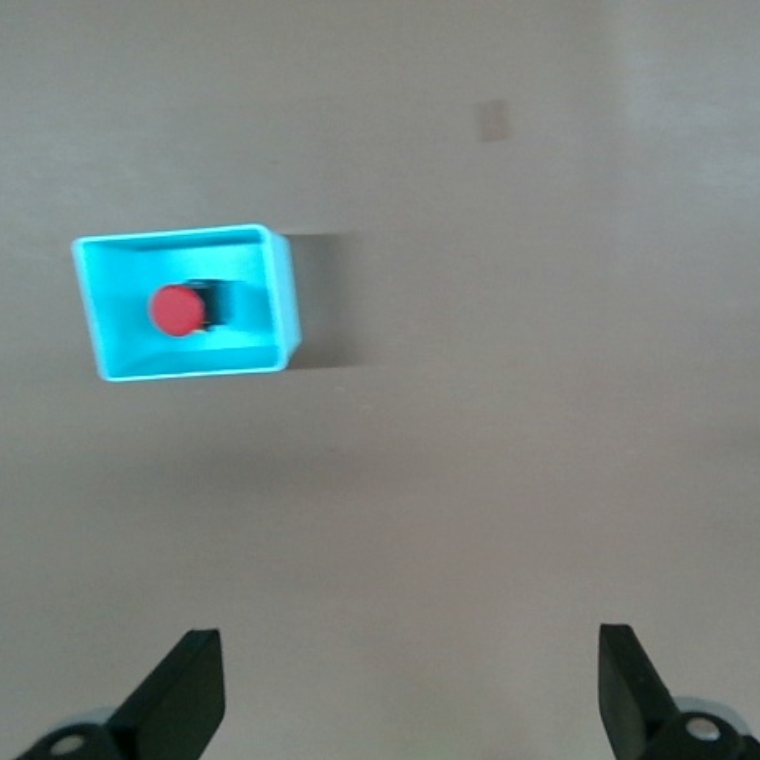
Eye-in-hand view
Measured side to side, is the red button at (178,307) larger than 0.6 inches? Yep.
